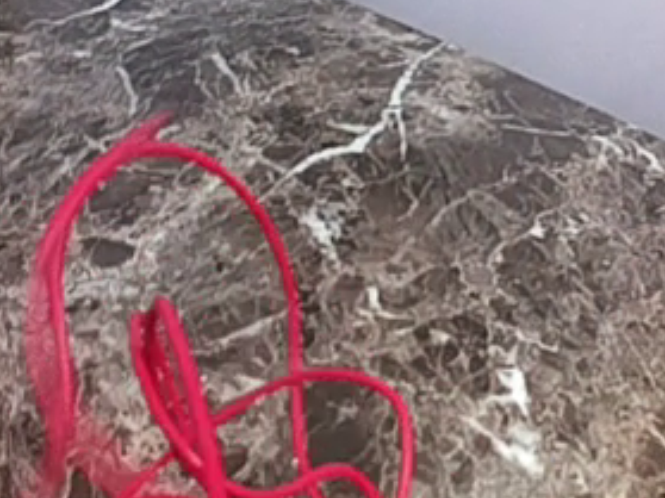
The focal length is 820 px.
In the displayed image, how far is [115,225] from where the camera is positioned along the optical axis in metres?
0.27

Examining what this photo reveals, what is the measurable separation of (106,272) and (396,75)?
0.735ft

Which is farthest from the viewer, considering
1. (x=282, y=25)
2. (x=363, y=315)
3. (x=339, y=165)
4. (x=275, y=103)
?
(x=282, y=25)

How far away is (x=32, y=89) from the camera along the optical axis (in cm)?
32.0

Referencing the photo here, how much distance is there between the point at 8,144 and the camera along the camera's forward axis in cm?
28.8

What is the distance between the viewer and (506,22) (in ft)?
1.74

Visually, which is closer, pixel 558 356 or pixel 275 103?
pixel 558 356

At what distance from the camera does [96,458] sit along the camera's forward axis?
7.63 inches

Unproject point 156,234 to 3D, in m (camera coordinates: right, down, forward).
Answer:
(-0.059, -0.004, 0.268)

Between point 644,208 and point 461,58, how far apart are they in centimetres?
14.8

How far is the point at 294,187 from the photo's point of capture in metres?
0.31

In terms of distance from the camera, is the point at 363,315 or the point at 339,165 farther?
the point at 339,165

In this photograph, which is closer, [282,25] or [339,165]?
[339,165]

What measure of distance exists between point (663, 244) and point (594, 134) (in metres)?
0.10

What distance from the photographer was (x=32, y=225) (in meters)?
0.26

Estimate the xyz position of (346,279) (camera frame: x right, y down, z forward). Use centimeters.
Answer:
(0.5, 1.0, 27.4)

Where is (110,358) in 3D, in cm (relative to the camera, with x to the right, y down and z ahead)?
(-6.1, 3.1, 22.1)

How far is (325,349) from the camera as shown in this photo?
0.25m

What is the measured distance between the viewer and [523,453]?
22.9 cm

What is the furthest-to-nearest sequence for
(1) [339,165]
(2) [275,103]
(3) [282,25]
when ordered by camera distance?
(3) [282,25], (2) [275,103], (1) [339,165]

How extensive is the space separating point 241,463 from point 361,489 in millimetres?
31

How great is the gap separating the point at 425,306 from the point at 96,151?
0.14 metres

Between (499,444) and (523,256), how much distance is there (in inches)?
3.96
